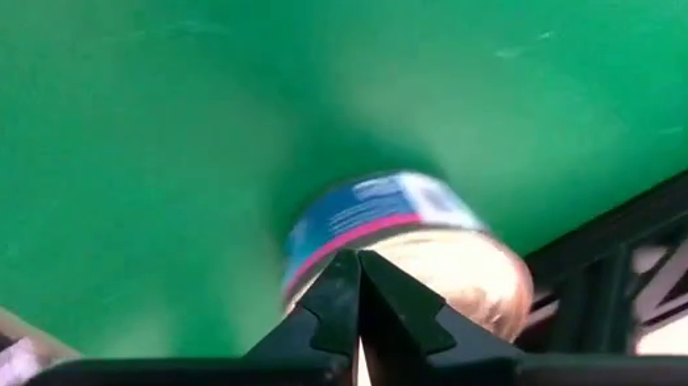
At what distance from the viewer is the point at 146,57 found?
0.119m

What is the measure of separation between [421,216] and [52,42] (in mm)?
112

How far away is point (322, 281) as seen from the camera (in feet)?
0.280

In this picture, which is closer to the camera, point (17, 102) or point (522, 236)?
point (17, 102)

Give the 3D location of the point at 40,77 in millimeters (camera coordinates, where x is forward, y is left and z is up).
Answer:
(116, 86, 33)

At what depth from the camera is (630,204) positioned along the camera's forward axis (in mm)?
179

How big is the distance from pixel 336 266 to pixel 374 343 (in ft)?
0.059

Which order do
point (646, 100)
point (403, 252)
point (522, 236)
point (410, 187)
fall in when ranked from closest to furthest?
1. point (403, 252)
2. point (410, 187)
3. point (646, 100)
4. point (522, 236)

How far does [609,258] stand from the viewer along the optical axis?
17.5 centimetres

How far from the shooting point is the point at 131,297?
0.538ft

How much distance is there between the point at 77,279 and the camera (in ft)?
0.509

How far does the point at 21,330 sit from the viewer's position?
16.3 centimetres

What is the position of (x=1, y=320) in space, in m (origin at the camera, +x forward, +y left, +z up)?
(0.159, 0.134, -0.050)

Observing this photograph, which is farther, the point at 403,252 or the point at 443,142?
the point at 443,142

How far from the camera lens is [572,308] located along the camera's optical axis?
0.571 feet

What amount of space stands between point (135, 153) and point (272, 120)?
0.149ft

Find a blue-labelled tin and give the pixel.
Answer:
(400, 253)

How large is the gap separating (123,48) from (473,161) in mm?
121
